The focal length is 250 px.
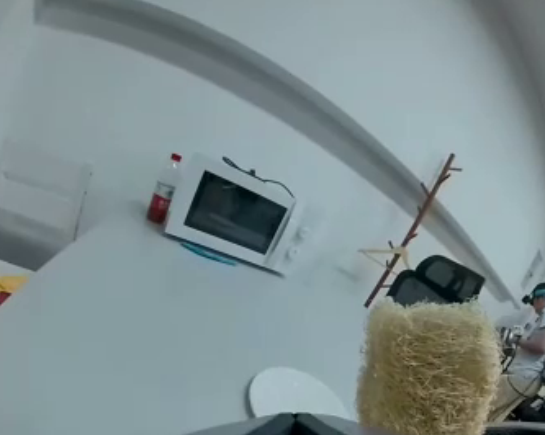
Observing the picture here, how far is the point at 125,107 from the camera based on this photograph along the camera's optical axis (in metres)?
0.953

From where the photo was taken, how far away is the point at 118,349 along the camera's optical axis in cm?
23.0

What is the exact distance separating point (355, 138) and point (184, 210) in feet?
3.240

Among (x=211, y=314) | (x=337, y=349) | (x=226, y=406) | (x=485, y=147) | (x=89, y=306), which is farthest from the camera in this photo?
(x=485, y=147)

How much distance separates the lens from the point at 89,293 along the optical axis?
30.0 centimetres

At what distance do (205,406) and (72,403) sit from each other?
0.425 feet

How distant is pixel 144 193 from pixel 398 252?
128.0 centimetres

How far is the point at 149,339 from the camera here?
26.9 centimetres

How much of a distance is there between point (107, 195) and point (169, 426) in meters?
1.046

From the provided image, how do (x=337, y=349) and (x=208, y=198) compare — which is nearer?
(x=337, y=349)

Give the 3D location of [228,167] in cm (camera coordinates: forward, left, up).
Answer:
(68.0, 11.6, 13.4)

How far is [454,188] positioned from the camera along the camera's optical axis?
1447 millimetres

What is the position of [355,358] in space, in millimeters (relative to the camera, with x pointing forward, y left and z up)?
(445, -179, -294)

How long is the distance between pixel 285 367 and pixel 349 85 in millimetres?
1179

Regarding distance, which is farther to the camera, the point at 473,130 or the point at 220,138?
the point at 473,130

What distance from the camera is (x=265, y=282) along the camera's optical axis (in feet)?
2.254

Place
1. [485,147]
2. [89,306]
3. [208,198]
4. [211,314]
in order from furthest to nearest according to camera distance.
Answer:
[485,147], [208,198], [211,314], [89,306]

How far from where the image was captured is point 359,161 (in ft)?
4.349

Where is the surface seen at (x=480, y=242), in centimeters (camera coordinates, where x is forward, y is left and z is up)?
(167.3, -170.3, -10.2)

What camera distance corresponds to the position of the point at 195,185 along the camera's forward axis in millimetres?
666

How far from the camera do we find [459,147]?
4.579 feet

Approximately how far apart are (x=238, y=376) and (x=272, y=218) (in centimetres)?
51.7
